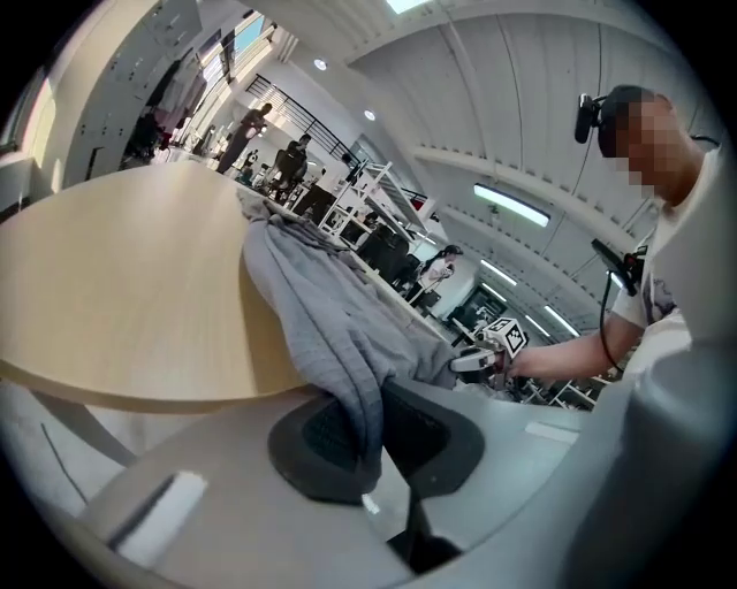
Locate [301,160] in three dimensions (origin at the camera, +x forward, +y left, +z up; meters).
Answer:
(2.789, 1.254, 2.553)

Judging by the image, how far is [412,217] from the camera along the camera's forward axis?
11.411ft

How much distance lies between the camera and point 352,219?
245.9 cm

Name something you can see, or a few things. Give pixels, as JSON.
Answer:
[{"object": "grey cloth", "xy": [339, 345]}]

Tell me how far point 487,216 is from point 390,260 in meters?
2.780

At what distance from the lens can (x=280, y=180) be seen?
274.0 cm

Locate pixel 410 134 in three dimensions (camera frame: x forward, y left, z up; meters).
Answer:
(2.375, -0.783, 2.770)

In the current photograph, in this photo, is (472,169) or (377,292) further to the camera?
(472,169)

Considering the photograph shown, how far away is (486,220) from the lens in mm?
3282

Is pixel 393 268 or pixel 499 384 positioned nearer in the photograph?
pixel 499 384

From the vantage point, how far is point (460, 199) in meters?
3.357

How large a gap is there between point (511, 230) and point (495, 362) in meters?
3.930

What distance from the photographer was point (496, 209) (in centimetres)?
218.3

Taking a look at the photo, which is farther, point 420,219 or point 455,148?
point 420,219

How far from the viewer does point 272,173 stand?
2.643 meters

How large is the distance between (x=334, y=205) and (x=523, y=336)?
116.84 inches

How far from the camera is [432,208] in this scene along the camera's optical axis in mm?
3868

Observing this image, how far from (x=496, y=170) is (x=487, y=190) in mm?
309
